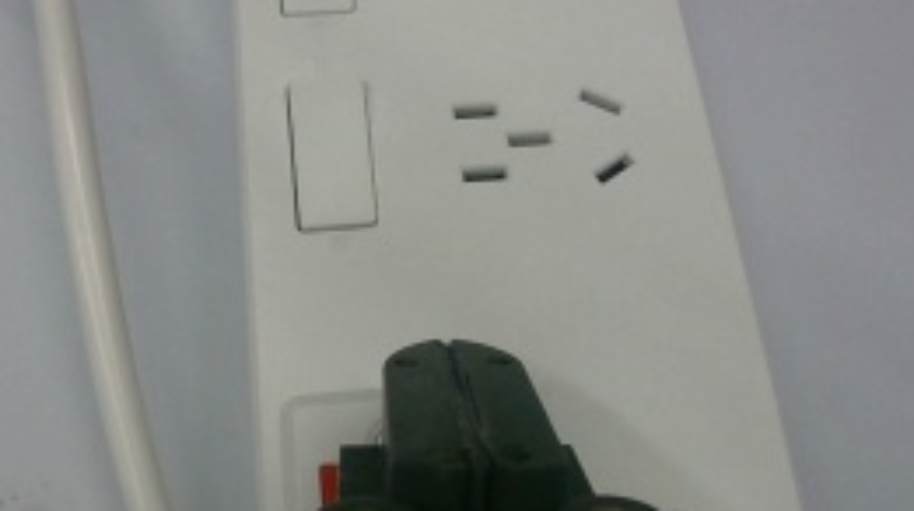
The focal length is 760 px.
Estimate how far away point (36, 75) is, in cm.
16.4
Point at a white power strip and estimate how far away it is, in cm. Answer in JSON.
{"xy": [488, 201], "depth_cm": 13.0}
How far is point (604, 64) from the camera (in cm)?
13.9
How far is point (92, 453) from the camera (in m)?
0.14
